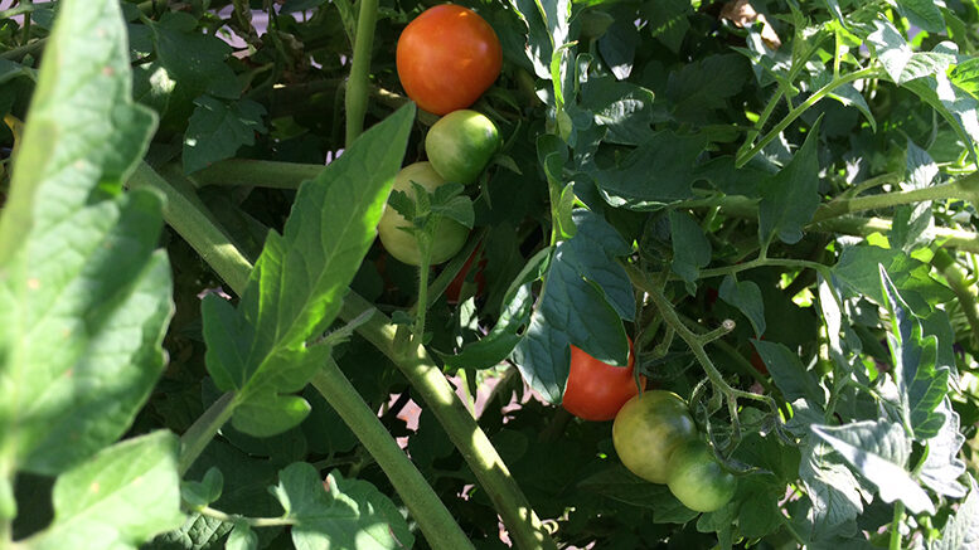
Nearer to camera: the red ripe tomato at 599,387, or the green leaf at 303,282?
green leaf

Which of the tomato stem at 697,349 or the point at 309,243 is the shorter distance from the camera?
point at 309,243

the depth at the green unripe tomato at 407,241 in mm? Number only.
671

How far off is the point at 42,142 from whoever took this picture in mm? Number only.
415

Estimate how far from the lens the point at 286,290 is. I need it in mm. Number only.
513

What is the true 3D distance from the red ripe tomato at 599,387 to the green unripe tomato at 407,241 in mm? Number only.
138

